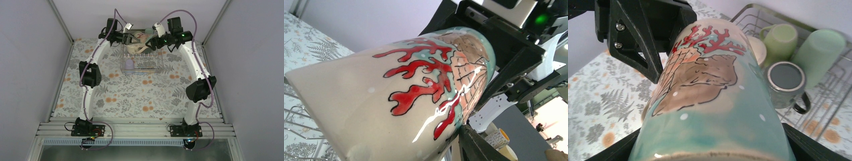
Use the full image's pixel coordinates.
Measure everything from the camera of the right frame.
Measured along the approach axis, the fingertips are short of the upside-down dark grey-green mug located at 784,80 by 198 mm.
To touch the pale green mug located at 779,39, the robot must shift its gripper 146 mm to the right, 19 mm up and 263 mm forward.
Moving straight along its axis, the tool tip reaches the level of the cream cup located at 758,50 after 266 mm.
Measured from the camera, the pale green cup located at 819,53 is 270 mm away.
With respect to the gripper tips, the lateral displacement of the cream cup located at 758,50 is 103 mm to the right.
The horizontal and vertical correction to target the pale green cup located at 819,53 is 199 mm to the right and 4 mm up.
